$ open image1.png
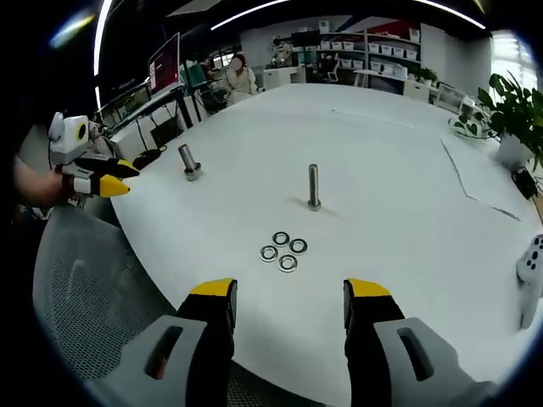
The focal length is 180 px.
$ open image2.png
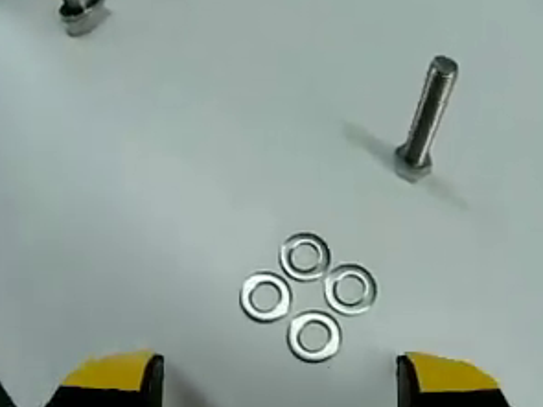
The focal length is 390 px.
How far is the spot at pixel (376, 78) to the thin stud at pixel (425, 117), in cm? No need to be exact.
Approximately 7 cm.
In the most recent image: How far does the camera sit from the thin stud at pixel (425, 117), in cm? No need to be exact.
Approximately 13 cm.
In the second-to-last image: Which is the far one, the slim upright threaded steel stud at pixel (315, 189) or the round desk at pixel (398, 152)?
The round desk.
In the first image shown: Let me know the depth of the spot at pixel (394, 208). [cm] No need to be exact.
Approximately 20 cm.
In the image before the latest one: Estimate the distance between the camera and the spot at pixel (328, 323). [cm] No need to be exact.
Approximately 13 cm.
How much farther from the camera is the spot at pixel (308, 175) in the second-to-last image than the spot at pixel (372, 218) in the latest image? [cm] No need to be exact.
12 cm.
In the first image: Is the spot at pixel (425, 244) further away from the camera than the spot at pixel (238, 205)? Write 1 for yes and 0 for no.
0
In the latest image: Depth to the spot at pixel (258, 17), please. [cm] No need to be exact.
Approximately 22 cm.
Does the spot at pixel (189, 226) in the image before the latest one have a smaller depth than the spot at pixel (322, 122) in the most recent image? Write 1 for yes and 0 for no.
0
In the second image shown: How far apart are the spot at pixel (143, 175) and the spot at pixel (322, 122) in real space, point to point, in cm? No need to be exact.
Approximately 9 cm.
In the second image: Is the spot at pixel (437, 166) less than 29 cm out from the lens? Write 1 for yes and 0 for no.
1
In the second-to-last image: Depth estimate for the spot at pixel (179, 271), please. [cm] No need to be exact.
Approximately 18 cm.
